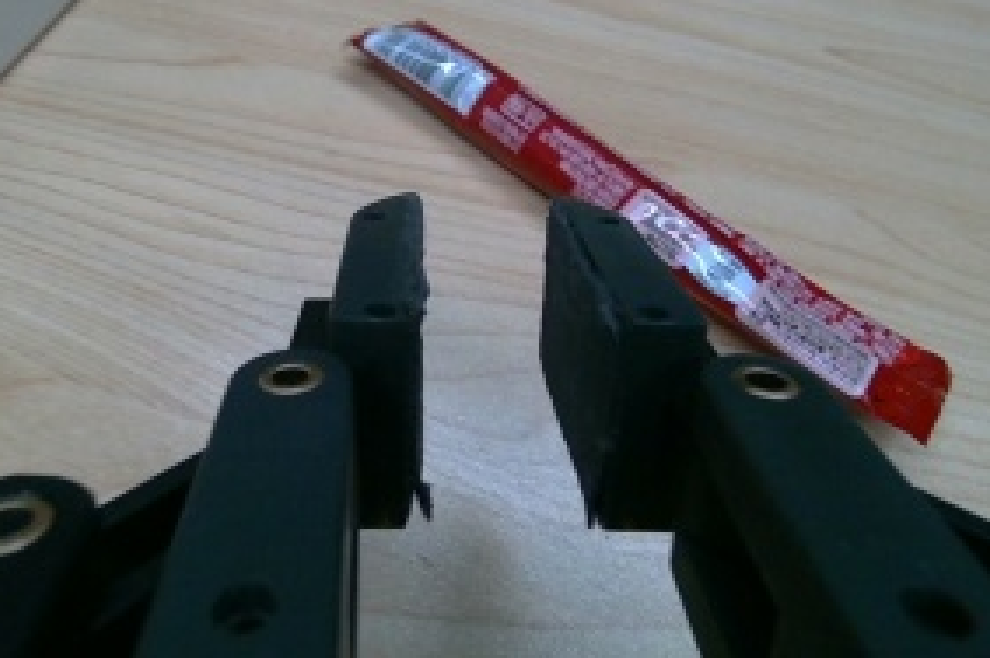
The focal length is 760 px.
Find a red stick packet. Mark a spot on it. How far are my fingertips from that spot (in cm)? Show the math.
Where the fingertips would meet: pixel (482, 282), depth ≈ 11.2 cm
Red stick packet: pixel (592, 176), depth ≈ 16.6 cm
Ahead = object depth − fingertip depth = 16.6 − 11.2 = 5.4 cm
Right of the fingertips ≈ 2.8 cm
Down from the fingertips ≈ -2.0 cm
Straight-line distance = √(ahead² + right² + down²) = √(5.4² + 2.8² + (-2.0)²) = 6.4 cm
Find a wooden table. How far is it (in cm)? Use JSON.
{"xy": [907, 29], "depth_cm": 22.5}
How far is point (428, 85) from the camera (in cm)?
18.4
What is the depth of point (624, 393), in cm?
7.6
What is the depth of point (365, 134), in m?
0.185
